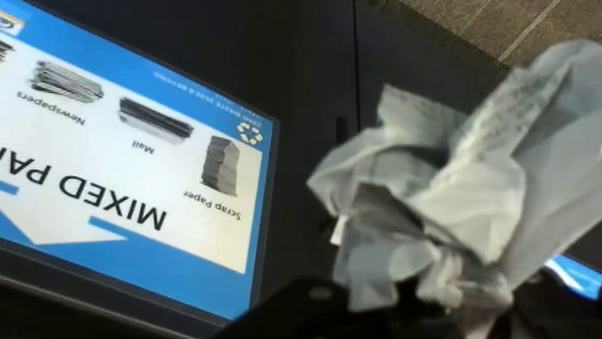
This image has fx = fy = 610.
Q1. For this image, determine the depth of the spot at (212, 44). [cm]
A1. 59.6

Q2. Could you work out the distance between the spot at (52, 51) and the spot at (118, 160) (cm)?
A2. 10.9

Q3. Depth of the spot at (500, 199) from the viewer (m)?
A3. 0.120

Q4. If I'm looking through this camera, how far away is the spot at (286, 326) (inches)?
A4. 4.3

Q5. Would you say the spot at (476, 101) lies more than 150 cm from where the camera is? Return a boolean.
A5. False

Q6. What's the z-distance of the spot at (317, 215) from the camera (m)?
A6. 0.513

